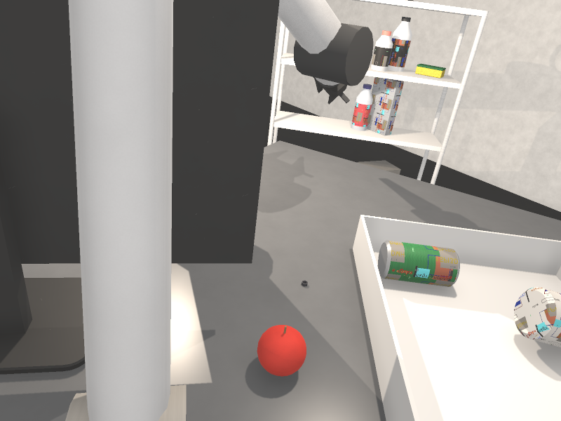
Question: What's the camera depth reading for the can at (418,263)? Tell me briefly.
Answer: 682 mm.

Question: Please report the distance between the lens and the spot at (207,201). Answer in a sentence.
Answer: The camera is 497 mm from the spot at (207,201).

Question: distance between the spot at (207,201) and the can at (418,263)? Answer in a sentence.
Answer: I'd say 379 mm.

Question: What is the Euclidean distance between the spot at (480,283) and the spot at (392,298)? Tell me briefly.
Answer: About 191 mm, straight-line.

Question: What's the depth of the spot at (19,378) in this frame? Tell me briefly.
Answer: Somewhere near 465 mm.

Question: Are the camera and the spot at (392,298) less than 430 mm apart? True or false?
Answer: False.

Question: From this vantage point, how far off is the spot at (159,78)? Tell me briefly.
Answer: Estimated at 196 mm.

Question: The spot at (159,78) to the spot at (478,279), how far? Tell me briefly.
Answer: Straight line: 722 mm.

